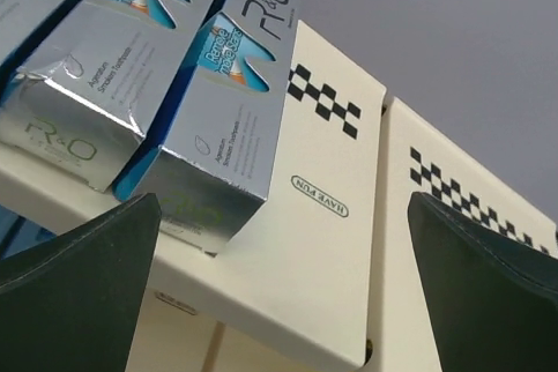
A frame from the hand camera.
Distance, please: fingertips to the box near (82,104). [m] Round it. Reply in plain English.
It measures 0.07 m.
